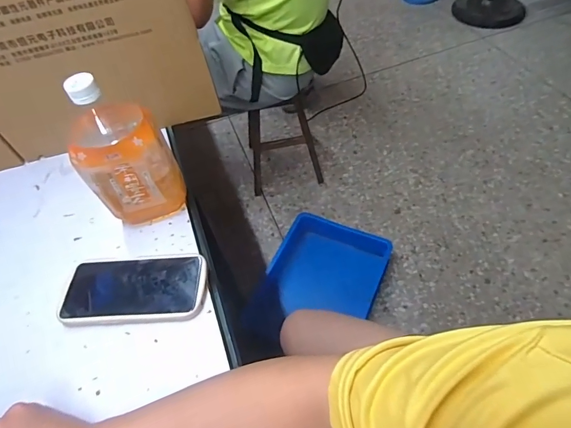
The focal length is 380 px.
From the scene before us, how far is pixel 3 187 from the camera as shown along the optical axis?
0.59 m

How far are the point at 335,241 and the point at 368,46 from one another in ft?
4.08

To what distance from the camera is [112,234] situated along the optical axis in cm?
51.2

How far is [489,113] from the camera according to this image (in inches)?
61.21

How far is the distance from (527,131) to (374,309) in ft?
3.29

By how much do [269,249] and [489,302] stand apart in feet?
2.25

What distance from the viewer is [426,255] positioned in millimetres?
1214

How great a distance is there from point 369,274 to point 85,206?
0.79m

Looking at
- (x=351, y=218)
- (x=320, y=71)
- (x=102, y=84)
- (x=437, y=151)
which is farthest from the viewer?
(x=437, y=151)

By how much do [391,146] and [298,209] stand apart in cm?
47.2

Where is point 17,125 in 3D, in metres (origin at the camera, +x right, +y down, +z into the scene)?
(-0.392, -0.130, 0.568)

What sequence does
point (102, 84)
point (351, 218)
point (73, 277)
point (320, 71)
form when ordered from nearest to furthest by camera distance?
point (73, 277) → point (102, 84) → point (320, 71) → point (351, 218)

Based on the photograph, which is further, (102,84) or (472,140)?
(472,140)

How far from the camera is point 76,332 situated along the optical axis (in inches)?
17.08

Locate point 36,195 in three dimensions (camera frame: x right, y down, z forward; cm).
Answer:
(-36.5, -2.8, 57.3)

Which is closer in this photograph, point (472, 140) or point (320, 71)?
point (320, 71)

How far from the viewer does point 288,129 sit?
5.346 ft

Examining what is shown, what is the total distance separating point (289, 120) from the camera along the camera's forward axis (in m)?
1.67

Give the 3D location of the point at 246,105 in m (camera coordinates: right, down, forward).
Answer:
(-0.106, -0.298, 1.042)

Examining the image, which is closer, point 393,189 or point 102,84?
point 102,84

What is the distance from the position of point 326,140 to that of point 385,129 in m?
0.25

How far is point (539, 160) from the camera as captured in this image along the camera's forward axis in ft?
4.47

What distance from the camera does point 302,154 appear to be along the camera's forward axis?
61.65 inches
